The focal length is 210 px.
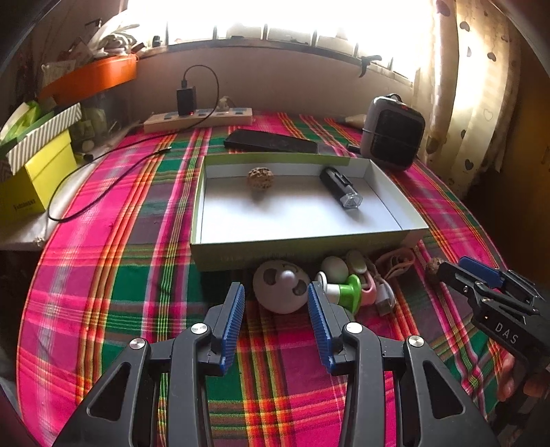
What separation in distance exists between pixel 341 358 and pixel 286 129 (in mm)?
456

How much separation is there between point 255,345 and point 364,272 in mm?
105

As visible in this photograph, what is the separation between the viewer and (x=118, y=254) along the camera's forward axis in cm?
16.9

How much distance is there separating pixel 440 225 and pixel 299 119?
42.8cm

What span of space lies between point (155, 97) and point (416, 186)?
0.687 m

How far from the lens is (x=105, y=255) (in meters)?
0.166

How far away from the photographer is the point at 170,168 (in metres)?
0.277

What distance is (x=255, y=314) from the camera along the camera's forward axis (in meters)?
0.153

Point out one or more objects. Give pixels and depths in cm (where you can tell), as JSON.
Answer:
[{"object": "power strip", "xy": [197, 118], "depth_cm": 38.8}, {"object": "shallow green-and-white box", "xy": [303, 242], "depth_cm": 16.3}, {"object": "brown walnut-like ball", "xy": [260, 177], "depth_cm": 22.9}, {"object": "black torch", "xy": [340, 187], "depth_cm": 24.9}, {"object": "orange tray", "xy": [92, 74]}, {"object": "black phone", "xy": [271, 141], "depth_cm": 34.4}]

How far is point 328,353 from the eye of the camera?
0.069 metres

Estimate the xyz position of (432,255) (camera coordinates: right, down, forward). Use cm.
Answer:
(20.0, 2.8, 21.4)

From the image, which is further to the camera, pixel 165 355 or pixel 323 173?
pixel 323 173

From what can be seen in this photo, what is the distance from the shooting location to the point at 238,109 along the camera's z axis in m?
0.432

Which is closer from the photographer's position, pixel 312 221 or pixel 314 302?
pixel 314 302

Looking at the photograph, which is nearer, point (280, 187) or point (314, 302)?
point (314, 302)

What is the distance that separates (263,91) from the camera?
0.497m

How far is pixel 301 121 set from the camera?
1.617ft

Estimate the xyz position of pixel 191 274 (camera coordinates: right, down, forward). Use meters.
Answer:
(-0.071, 0.035, 0.169)
